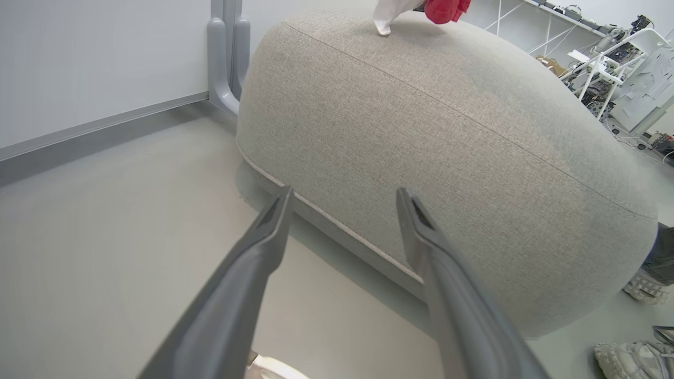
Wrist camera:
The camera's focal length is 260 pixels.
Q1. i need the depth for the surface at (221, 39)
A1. 52.2 cm.

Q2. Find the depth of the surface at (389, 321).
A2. 41.3 cm.

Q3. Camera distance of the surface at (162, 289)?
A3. 34.3 cm.

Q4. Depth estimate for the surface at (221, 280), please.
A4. 6.6 cm.

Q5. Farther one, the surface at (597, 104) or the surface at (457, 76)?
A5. The surface at (597, 104).

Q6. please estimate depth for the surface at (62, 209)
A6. 37.1 cm.

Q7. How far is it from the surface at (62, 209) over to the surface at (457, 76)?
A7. 58.8 cm.

